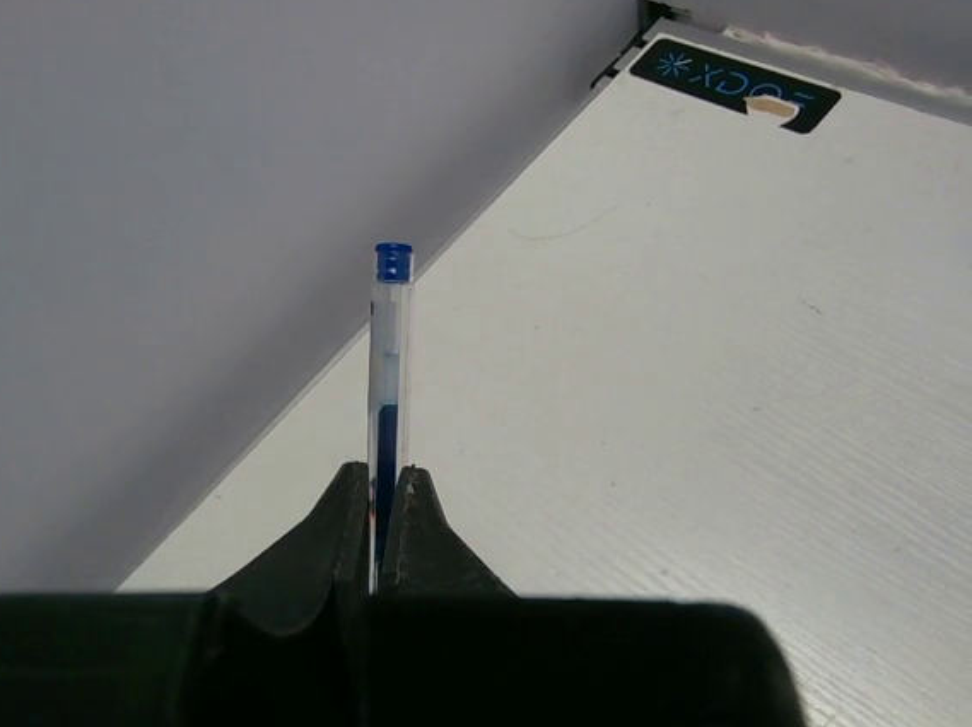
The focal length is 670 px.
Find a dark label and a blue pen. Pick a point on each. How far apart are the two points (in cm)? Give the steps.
Dark label: pixel (735, 84), depth ≈ 37.3 cm
Blue pen: pixel (388, 330), depth ≈ 14.5 cm
Gap in the image plane ≈ 24.9 cm
Depth gap = 37.3 - 14.5 = 22.8 cm
Straight-line distance = √(gap in the image plane² + depth gap²) = √(24.9² + 22.8²) = 33.8 cm
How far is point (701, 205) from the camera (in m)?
0.343
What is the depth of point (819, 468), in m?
0.271
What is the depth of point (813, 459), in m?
0.273
